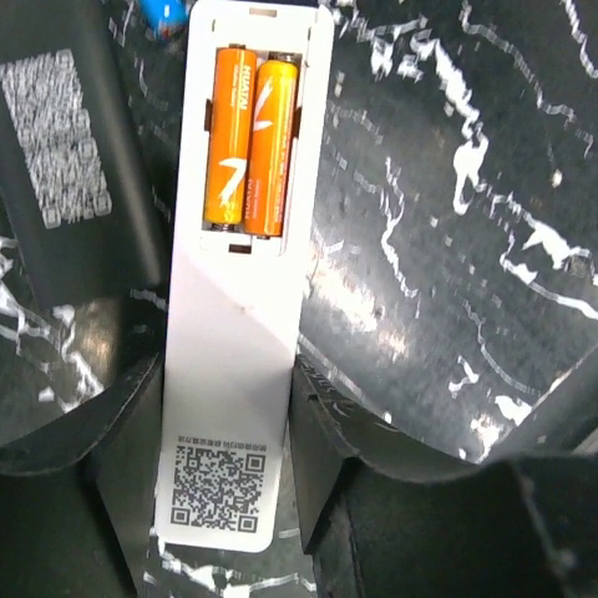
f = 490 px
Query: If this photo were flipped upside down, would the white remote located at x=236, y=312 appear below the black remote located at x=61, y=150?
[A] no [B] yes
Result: [A] no
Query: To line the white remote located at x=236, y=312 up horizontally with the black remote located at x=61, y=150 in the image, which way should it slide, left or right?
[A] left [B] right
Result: [A] left
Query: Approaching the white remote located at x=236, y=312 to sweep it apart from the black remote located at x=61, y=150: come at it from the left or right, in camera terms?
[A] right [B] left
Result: [B] left
